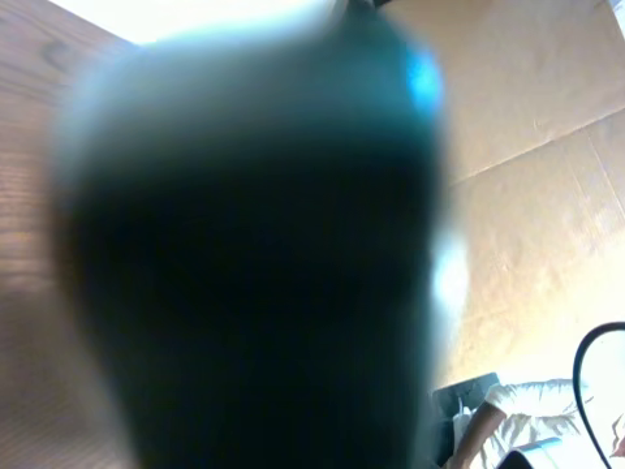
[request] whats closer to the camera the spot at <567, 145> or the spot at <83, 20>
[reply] the spot at <83, 20>
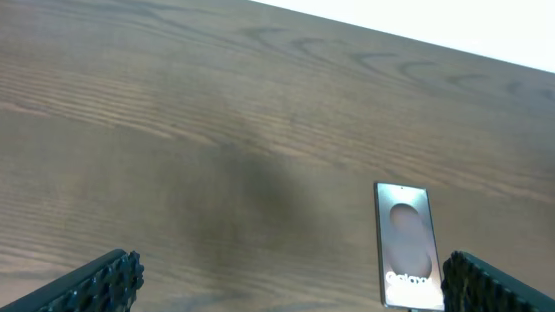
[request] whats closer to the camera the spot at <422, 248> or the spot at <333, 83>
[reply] the spot at <422, 248>
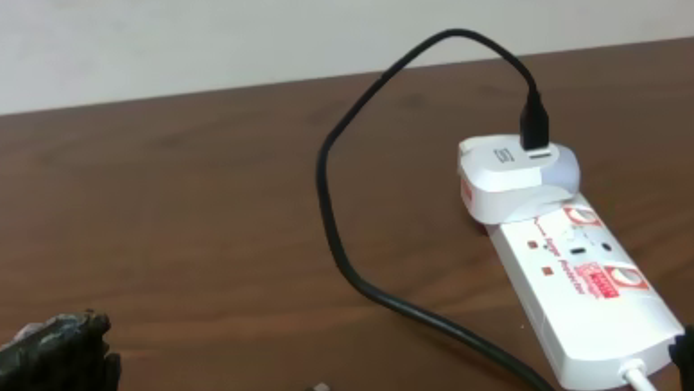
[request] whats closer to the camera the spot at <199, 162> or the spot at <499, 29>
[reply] the spot at <199, 162>
